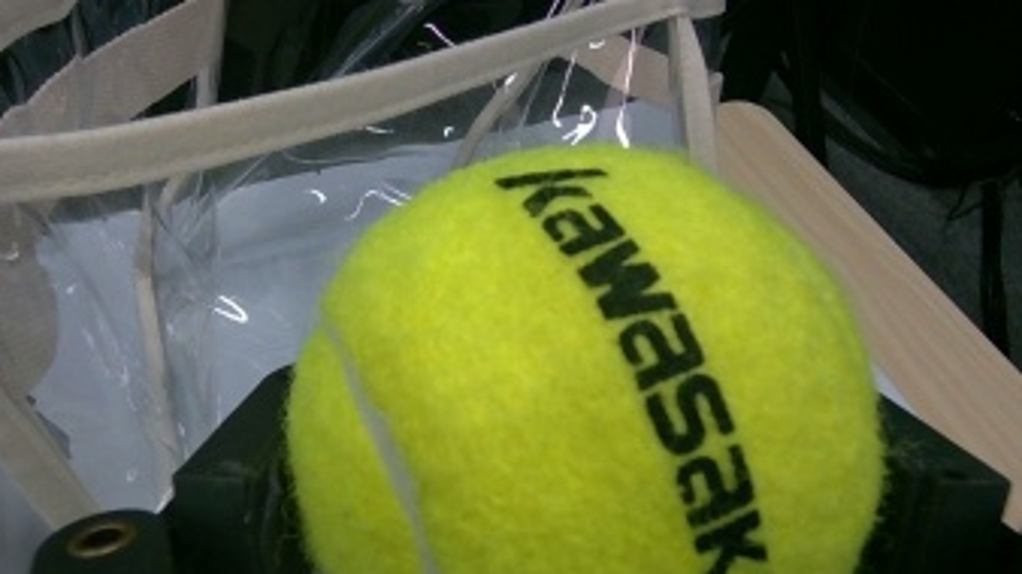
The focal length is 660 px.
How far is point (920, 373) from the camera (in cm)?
37.4
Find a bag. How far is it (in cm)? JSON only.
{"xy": [89, 258], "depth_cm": 36.0}
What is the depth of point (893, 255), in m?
0.426
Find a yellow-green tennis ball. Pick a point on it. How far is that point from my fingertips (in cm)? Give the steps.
Where the fingertips would meet: pixel (552, 400), depth: about 11.2 cm
Yellow-green tennis ball: pixel (585, 430), depth: about 5.4 cm
Forward = object depth - fingertip depth = 5.4 - 11.2 = -5.8 cm
Right of the fingertips: about -0.2 cm
Down from the fingertips: about -0.1 cm
Total distance = sqrt(forward^2 + right^2 + down^2) = sqrt((-5.8)^2 + (-0.2)^2 + (-0.1)^2) = 5.8 cm
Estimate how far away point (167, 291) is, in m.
0.350
